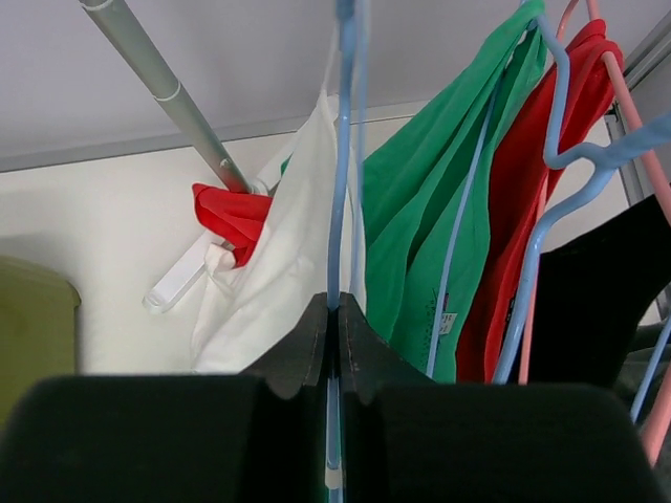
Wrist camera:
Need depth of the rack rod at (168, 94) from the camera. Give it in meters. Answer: 0.300 m
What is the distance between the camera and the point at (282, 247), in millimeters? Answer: 468 mm
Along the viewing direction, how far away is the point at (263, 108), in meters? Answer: 0.568 m
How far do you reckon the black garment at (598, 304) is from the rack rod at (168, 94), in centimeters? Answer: 34.4 cm
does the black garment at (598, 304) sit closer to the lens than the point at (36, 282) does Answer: yep
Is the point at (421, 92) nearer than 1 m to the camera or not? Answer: yep
